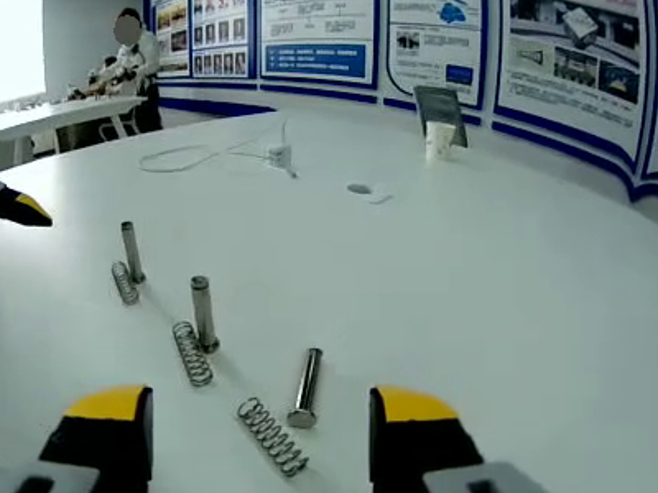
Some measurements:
<question>If I'm looking through this camera, how far away is pixel [535, 354] in centimetres? Tell me briefly.</question>
<answer>Approximately 24.6 cm.</answer>
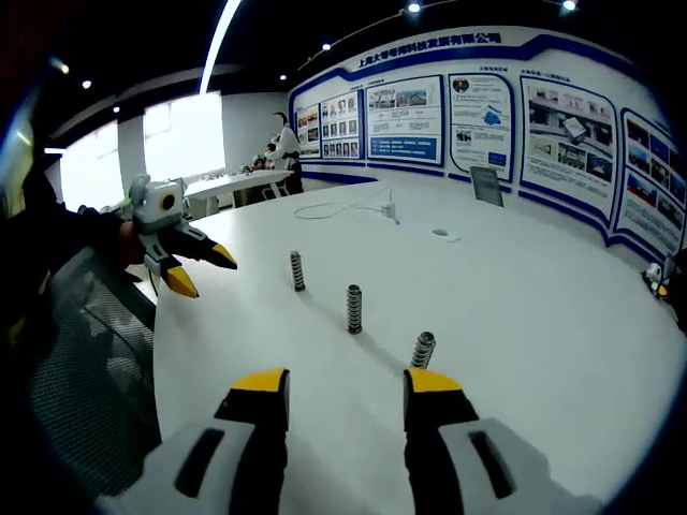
<question>If I'm looking through this camera, how far away is pixel [402, 135] in centimetres? Tell me briefly.</question>
<answer>Approximately 225.2 cm.</answer>
